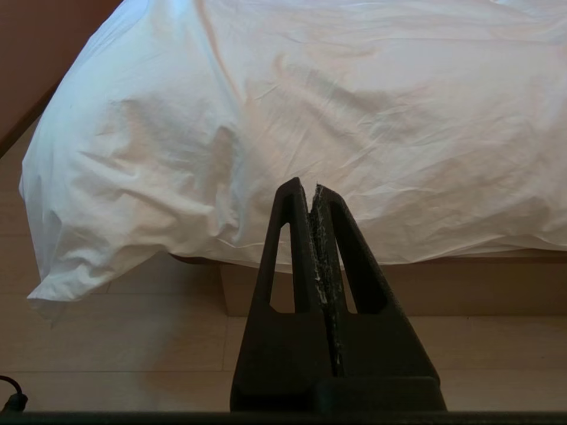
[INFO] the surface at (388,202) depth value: 47.4 cm
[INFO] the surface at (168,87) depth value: 47.1 cm
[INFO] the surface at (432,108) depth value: 46.0 cm
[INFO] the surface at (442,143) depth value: 45.9 cm
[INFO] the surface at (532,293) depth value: 84.8 cm
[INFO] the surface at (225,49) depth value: 49.0 cm
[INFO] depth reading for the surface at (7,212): 112.6 cm
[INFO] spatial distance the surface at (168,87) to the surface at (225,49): 9.0 cm
